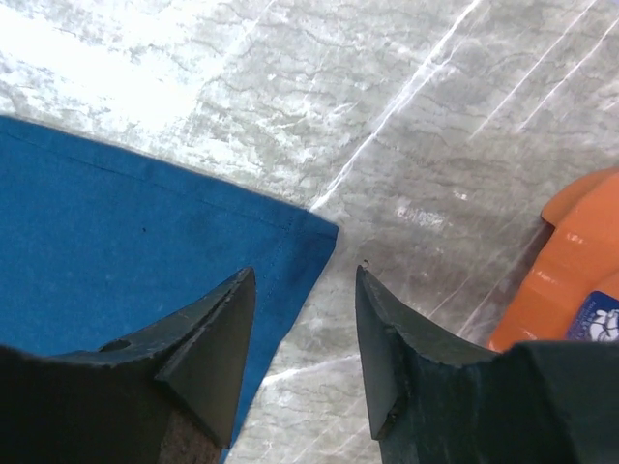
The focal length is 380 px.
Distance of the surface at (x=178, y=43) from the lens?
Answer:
166 millimeters
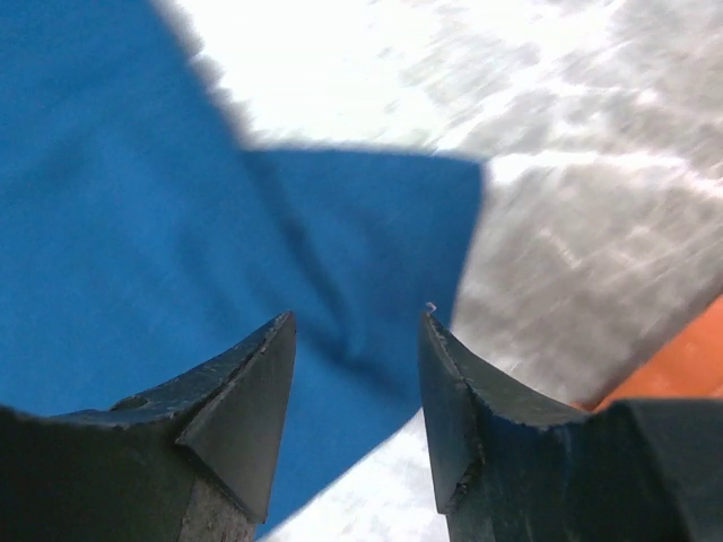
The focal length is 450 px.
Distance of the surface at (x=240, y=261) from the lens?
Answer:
219 millimeters
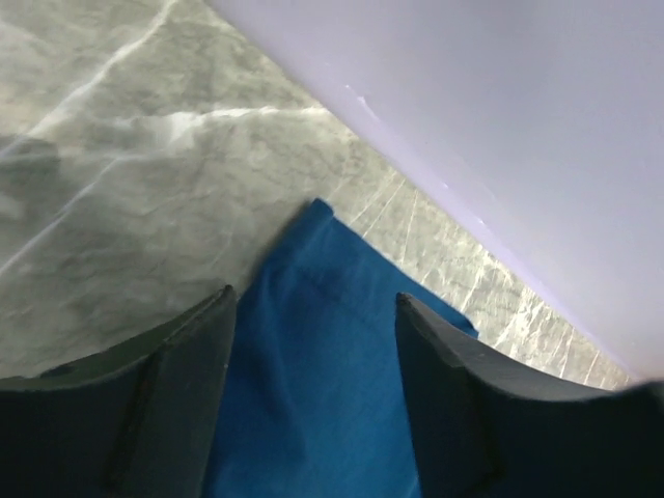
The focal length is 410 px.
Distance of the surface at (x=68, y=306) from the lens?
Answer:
126 millimeters
